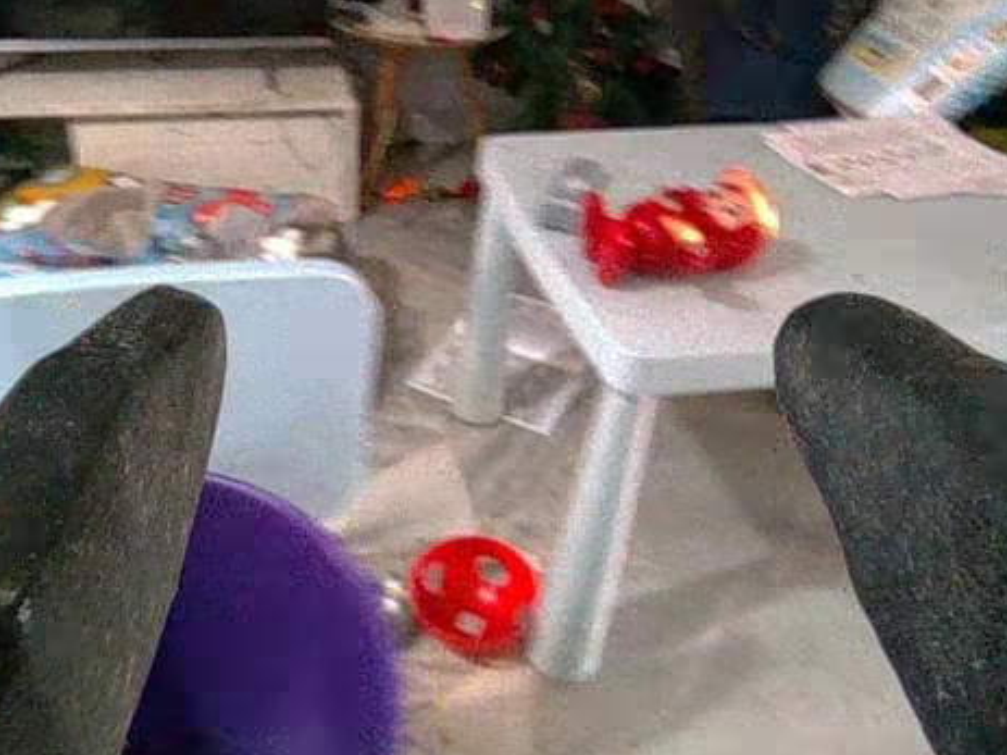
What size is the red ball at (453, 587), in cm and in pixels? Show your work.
True size ≈ 15.0 cm
Edges: (409, 571), (529, 616)
Size in the image = √((529 − 409)² + (616 − 571)²) = 128 px
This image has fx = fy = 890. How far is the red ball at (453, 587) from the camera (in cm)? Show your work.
Depth = focal length × true size / size in the image = 890 × 15.0 / 128 = 104.3 cm
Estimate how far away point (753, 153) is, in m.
1.168
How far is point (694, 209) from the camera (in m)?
0.865
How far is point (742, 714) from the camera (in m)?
0.980
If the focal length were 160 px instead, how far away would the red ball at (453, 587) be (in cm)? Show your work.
Depth = focal length × true size / size in the image = 160 × 15.0 / 128 = 18.8 cm
